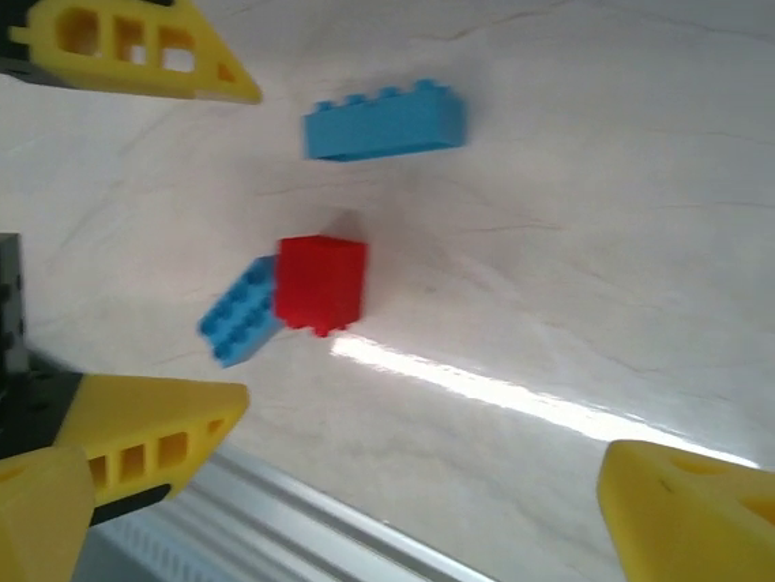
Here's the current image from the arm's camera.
how should u move the fingers to reach the long blue lego near (398, 123) (side, height, depth)
right: 2.4 centimeters, up: 3.1 centimeters and forward: 14.6 centimeters
How far from the tips of my gripper is the red lego near (319, 267)?
15.2 centimeters
